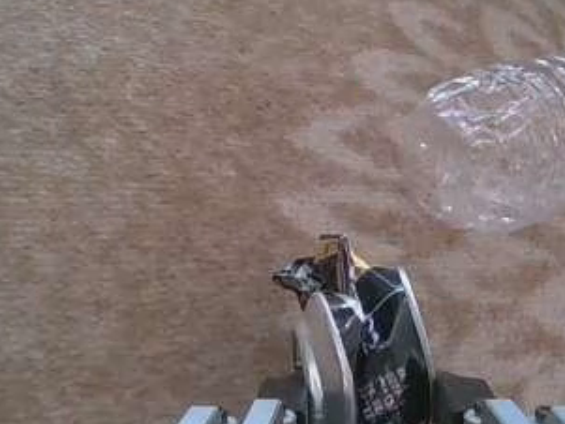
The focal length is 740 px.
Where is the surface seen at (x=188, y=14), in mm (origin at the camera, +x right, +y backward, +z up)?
(-44, -356, 95)

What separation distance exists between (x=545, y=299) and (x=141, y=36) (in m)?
0.212

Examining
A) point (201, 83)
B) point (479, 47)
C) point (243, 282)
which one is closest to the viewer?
point (243, 282)

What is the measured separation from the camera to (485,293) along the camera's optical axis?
290 millimetres

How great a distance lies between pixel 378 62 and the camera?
36.4 centimetres

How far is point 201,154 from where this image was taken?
12.09 inches

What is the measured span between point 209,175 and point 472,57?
0.165 meters

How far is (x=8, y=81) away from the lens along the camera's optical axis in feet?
1.014

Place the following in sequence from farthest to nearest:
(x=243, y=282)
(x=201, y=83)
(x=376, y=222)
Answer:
(x=201, y=83)
(x=376, y=222)
(x=243, y=282)

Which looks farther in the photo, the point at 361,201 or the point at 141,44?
the point at 141,44

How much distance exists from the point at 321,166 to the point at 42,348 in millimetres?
135

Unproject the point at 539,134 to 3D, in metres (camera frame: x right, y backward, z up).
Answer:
(0.102, -0.284, 0.031)

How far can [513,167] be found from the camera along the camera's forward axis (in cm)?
28.5

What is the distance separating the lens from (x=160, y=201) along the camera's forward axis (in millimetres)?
289

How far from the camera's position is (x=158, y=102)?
319mm

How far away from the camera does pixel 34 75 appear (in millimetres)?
313

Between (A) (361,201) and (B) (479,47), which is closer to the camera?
(A) (361,201)

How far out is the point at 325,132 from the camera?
328 millimetres

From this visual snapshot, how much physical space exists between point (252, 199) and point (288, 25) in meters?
0.112

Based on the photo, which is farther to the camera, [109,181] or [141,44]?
[141,44]

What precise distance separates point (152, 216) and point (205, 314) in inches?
1.79

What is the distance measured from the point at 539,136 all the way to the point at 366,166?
0.243ft

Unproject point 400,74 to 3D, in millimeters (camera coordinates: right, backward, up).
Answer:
(59, -362, 68)
